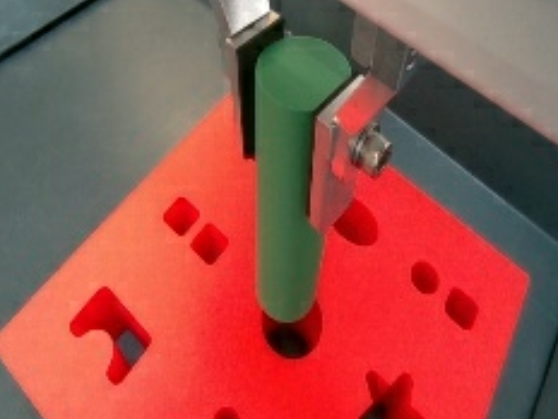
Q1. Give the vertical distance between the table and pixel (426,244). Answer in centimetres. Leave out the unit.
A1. 5

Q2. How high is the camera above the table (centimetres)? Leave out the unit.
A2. 25

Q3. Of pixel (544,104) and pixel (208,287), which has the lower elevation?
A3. pixel (208,287)

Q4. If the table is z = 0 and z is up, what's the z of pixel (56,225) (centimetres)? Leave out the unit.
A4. 0

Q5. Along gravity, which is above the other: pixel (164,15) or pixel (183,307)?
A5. pixel (183,307)

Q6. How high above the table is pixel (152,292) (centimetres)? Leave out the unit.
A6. 5

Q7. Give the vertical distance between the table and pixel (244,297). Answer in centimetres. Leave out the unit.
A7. 5

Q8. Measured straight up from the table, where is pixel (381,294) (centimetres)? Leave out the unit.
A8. 5

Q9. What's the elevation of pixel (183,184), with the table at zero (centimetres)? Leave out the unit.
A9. 5

